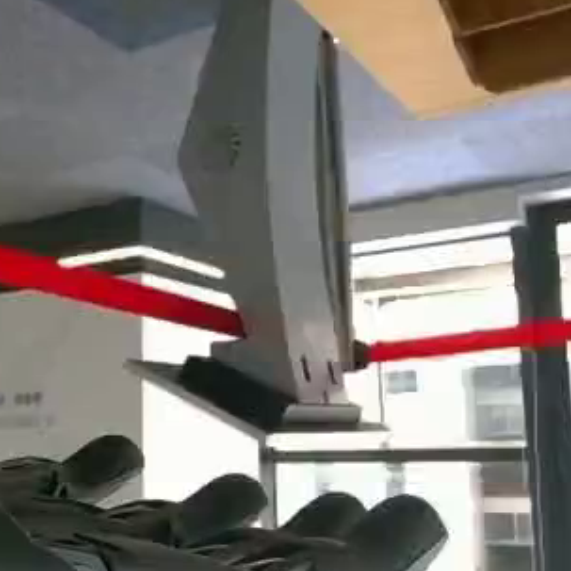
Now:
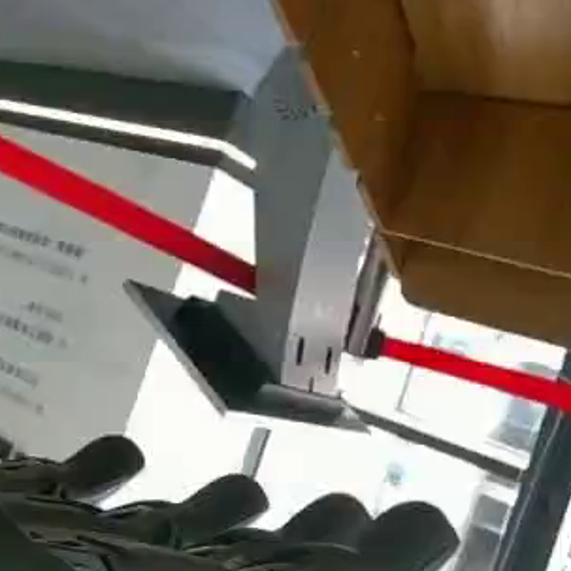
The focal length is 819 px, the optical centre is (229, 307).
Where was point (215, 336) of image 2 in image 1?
[225, 380]
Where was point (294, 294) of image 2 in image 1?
[283, 317]
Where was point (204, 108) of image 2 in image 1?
[113, 220]
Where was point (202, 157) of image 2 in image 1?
[126, 267]
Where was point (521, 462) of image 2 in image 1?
[520, 443]
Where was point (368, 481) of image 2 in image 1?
hidden
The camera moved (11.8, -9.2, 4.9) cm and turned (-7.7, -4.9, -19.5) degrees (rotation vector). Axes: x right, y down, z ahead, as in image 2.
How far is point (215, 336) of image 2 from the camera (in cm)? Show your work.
Same point in image 1: (225, 380)
Lens distortion: small
Without the rotation = (225, 380) rotated by (7.7, 4.9, 19.5) degrees = (288, 278)
Disparity in x = 288 − 215 = 73 px
Pixels from centre = 288 − 229 = 59 px
Depth = (focal length × move right − pixels from centre × move ahead) ÷ disparity = (819 × 11.8 − 59 × 4.9) ÷ 73 = (9664.2 − 289.1) ÷ 73 = 9375.1 ÷ 73 = 128.4 cm
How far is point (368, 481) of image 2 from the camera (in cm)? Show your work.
Same point in image 1: hidden, so can't triangulate
Depth ≈ 351.2 cm
